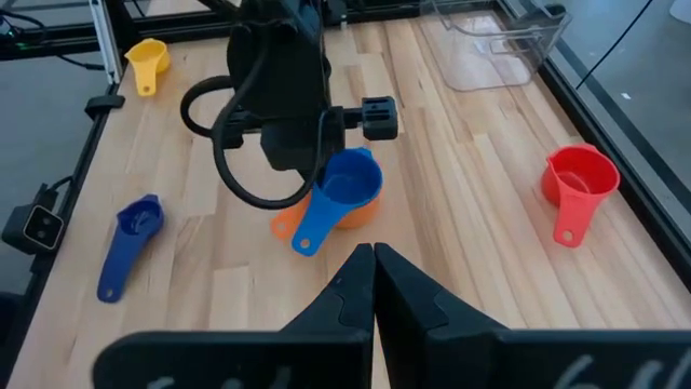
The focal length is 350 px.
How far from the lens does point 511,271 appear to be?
0.403 m

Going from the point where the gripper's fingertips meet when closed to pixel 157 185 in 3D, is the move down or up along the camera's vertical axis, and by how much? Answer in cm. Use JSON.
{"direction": "up", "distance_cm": 3.5}

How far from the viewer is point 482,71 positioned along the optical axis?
545mm

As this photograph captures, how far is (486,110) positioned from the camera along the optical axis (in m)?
0.549

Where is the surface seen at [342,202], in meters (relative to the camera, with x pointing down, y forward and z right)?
(0.006, 0.404, 0.000)

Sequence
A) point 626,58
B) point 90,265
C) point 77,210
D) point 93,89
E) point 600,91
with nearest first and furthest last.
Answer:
point 90,265
point 77,210
point 93,89
point 600,91
point 626,58

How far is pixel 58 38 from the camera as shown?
0.680 metres

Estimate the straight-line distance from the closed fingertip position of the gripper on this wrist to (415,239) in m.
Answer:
0.331

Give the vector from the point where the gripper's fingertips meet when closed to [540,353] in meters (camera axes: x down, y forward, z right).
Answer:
(-0.002, -0.073, 0.010)

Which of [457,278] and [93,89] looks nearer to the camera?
[457,278]

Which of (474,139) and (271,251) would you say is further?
(474,139)

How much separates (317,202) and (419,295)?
309mm

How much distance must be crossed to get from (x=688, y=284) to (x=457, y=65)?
392mm

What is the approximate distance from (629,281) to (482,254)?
16.2cm

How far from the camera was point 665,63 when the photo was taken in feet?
6.210

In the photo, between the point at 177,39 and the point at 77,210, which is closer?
the point at 77,210

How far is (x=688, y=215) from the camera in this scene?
137.2cm

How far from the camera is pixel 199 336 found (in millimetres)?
35

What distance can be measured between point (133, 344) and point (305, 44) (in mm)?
207

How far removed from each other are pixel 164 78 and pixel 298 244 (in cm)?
45.0

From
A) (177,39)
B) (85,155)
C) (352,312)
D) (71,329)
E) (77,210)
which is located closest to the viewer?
(352,312)

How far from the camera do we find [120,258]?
0.409 meters

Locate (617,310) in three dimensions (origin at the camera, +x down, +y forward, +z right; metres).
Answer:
(0.122, 0.375, 0.295)

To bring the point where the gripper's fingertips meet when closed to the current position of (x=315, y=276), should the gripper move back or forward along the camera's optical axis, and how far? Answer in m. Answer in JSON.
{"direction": "forward", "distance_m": 0.297}

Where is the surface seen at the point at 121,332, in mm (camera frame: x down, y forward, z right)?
(147, 379, -241)

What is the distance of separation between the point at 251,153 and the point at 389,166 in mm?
202

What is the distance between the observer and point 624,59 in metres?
1.932
